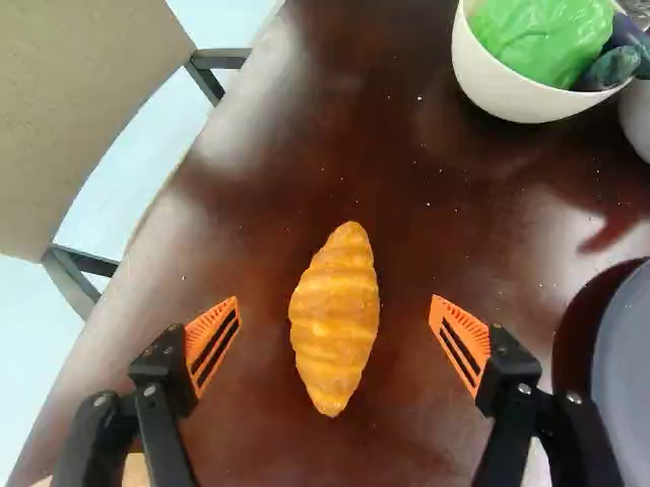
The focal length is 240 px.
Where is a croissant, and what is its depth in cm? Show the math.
Position in the image: (335, 299)
Endpoints: (328, 238), (341, 410)
Size in pixels = √((341 - 328)² + (410 - 238)²) = 172 px
Actual size ≈ 12.6 cm
Depth = focal length × actual size / size in pixels = 240 × 12.6 / 172 = 17.6 cm
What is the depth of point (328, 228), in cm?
22.4
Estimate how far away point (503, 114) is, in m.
0.227
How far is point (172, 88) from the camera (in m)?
1.095
